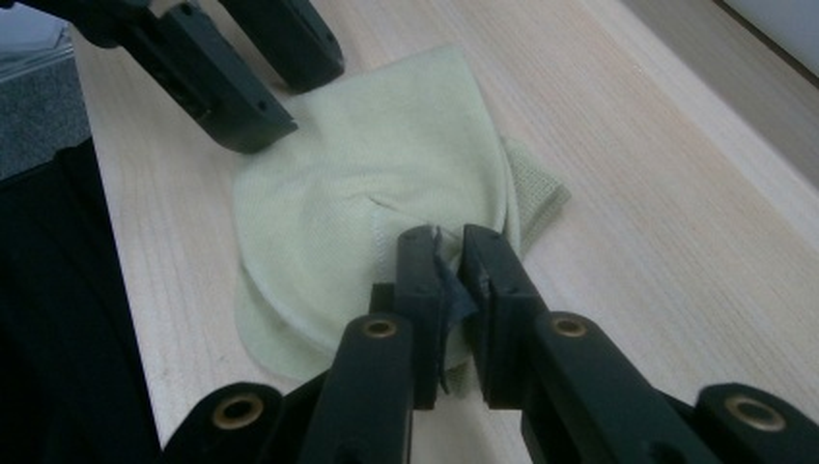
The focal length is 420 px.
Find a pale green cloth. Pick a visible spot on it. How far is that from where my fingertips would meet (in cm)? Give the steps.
Where the fingertips would meet: at (441, 256), depth ≈ 11.2 cm
Pale green cloth: at (393, 161), depth ≈ 11.8 cm
Forward = object depth − fingertip depth = 11.8 − 11.2 = 0.6 cm
Right of the fingertips ≈ -1.3 cm
Down from the fingertips ≈ -2.6 cm
Total distance = √(forward² + right² + down²) = √(0.6² + (-1.3)² + (-2.6)²) = 3.0 cm
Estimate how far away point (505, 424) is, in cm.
11.0
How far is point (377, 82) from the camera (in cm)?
13.6
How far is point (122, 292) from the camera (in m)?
0.228
